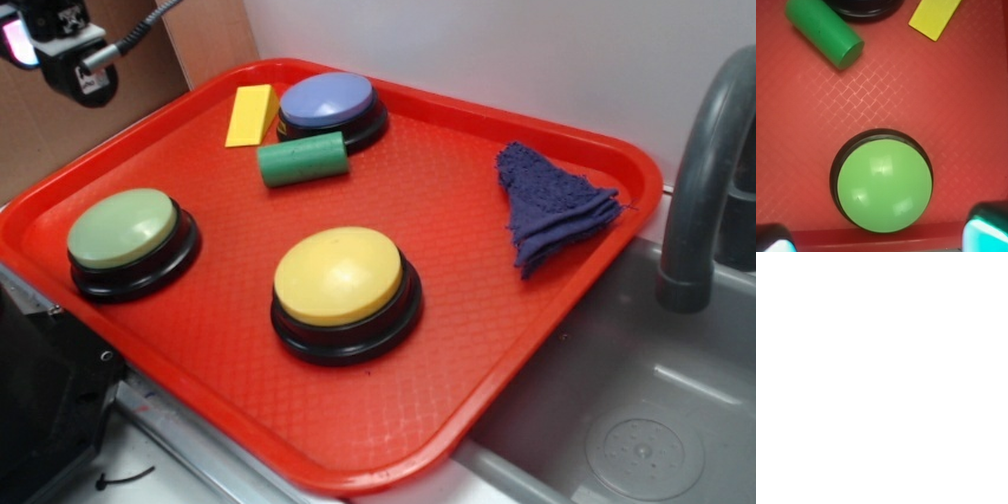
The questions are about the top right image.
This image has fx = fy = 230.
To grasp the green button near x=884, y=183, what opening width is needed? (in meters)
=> roughly 0.079 m
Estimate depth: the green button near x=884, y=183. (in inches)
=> 6.7 in, roughly.
